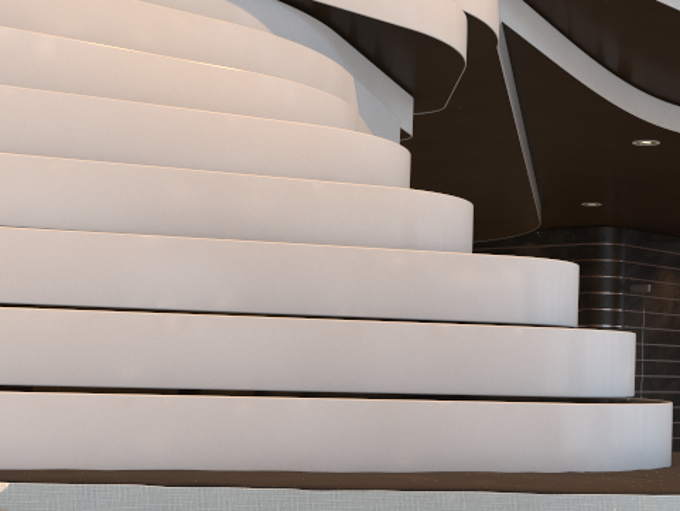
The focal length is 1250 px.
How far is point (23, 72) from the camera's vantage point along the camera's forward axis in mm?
3291

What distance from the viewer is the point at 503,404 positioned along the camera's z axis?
2.84m

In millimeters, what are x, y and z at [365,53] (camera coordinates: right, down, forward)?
(103, -781, 4906)

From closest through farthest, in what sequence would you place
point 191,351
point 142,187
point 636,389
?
1. point 191,351
2. point 142,187
3. point 636,389

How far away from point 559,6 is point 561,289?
124 inches

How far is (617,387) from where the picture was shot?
312 centimetres

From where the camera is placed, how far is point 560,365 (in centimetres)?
302

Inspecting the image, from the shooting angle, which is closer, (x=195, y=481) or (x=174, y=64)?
(x=195, y=481)

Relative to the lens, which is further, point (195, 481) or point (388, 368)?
point (388, 368)

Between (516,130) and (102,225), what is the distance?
462 centimetres

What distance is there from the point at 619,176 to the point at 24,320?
7854mm

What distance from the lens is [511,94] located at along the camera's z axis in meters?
6.49

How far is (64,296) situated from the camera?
287 centimetres

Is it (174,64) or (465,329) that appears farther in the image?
(174,64)

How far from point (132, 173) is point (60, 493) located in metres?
0.89

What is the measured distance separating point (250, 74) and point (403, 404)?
1258mm

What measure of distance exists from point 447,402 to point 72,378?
0.83 m

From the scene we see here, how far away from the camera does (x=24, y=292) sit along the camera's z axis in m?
2.85

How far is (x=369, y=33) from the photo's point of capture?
15.1 ft

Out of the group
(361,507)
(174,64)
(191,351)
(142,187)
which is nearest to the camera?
(361,507)

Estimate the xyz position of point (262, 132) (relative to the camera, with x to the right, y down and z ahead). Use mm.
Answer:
(-203, -323, 3363)

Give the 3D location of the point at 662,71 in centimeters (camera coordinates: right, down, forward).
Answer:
(188, -107, 721)

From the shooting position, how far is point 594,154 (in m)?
9.08
